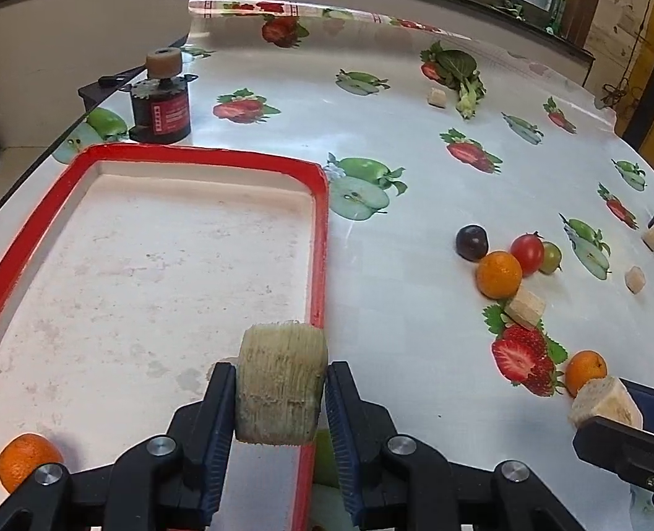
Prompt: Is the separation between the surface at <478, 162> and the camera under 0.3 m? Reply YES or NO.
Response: NO.

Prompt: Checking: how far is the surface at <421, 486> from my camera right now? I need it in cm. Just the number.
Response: 6.8

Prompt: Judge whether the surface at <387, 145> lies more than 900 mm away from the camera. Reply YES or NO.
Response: NO.

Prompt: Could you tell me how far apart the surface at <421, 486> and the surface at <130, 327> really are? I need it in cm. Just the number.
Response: 19.2

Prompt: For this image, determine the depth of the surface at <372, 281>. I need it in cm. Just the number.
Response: 26.2

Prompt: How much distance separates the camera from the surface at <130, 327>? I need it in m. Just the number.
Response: 0.203

